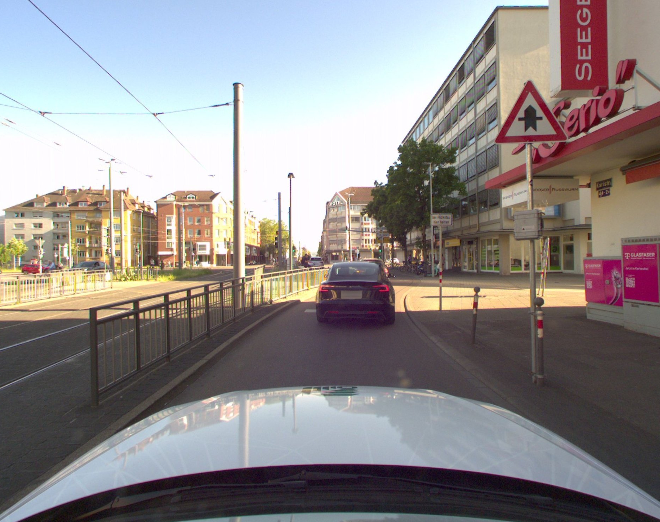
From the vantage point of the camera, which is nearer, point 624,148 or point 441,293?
point 624,148

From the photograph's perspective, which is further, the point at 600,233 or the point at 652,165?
the point at 600,233

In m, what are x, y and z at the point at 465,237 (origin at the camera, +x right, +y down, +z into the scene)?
(11.91, -2.02, 30.34)

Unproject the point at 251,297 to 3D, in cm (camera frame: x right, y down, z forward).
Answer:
(-207, 95, 890)

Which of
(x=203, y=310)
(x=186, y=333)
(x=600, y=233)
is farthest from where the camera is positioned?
(x=600, y=233)

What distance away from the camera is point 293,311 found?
9.83m

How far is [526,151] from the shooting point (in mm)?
4076

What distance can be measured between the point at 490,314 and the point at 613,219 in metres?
3.26

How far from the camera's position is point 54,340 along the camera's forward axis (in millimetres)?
6184

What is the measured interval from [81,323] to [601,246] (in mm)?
11937

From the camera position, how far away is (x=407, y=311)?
31.1ft

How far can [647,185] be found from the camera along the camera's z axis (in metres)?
6.64

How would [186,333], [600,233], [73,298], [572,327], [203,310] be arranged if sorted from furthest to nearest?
[73,298] > [600,233] > [572,327] > [203,310] > [186,333]

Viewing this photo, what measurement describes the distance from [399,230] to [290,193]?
21620mm

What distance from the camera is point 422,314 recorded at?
9041mm

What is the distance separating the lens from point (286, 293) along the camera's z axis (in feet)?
38.7

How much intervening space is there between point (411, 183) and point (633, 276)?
21773 millimetres

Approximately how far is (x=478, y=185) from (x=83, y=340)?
2973 cm

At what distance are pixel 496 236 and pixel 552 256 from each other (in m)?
6.41

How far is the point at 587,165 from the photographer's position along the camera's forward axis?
24.0ft

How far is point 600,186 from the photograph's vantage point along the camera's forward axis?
770 cm

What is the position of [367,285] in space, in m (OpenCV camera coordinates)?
(0.79, 0.53, 7.35)

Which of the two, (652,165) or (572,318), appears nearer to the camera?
(652,165)
